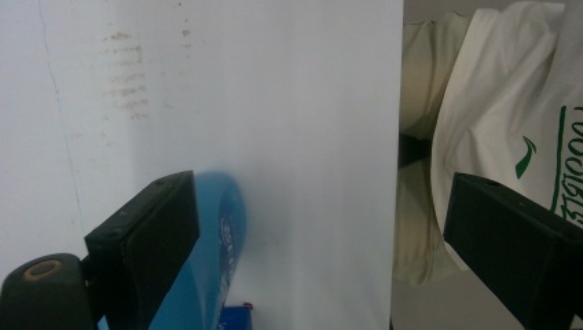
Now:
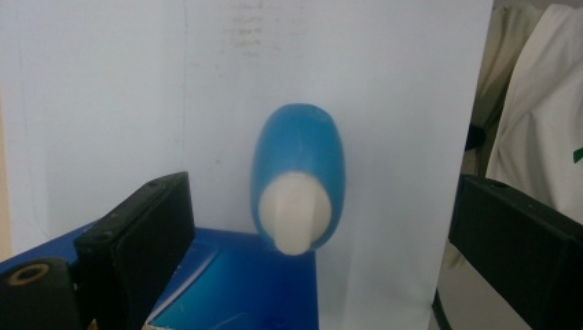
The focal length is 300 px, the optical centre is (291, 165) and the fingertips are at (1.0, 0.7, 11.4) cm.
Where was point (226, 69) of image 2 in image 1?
[114, 136]
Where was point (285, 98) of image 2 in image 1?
[186, 164]
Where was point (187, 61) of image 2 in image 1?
[67, 131]
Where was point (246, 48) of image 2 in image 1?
[133, 110]
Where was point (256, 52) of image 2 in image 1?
[145, 114]
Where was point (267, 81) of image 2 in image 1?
[164, 145]
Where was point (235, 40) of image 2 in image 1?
[119, 102]
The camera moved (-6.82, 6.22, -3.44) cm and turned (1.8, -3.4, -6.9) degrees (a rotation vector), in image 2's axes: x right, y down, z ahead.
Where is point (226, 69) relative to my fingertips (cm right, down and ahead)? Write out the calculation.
Same point in image 1: (114, 136)
Lens distortion: small
Corrected for the turn = (114, 136) rotated by (-1.8, 3.4, 6.9) degrees = (142, 127)
Disparity in x = 142 - 226 = -84 px
Pixels from centre = 142 - 291 = -149 px
Depth = (focal length * move right - pixels from centre * move ahead) / disparity = (300 * (-6.82) - (-149) * (-3.44)) / (-84) = (-2046 - 512.56) / (-84) = -2558.56 / (-84) = 30.5 cm
Right of the camera = (x - centre x) * depth / focal length = (226 - 291) * 30.5 / 300 = -6.6 cm
Down from the camera = (y - centre y) * depth / focal length = (69 - 165) * 30.5 / 300 = -9.8 cm
From the fingertips = (right, down, depth) - fingertips = (-6.6, -9.8, 30.5) - (1.0, 0.7, 11.4) = (-7.6, -10.5, 19.1) cm
Between the fingers? no
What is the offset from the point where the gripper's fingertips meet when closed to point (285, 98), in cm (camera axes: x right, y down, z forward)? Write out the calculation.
Same point in image 1: (186, 164)
Lens distortion: small
Corrected for the turn = (186, 164) rotated by (-1.8, 3.4, 6.9) degrees = (206, 162)
Disparity in x = 206 - 285 = -79 px
Pixels from centre = 206 - 291 = -85 px
Depth = (focal length * move right - pixels from centre * move ahead) / disparity = (300 * (-6.82) - (-85) * (-3.44)) / (-79) = (-2046 - 292.4) / (-79) = -2338.4 / (-79) = 29.6 cm
Right of the camera = (x - centre x) * depth / focal length = (285 - 291) * 29.6 / 300 = -0.6 cm
Down from the camera = (y - centre y) * depth / focal length = (98 - 165) * 29.6 / 300 = -6.6 cm
From the fingertips = (right, down, depth) - fingertips = (-0.6, -6.6, 29.6) - (1.0, 0.7, 11.4) = (-1.6, -7.3, 18.2) cm
Between the fingers? no
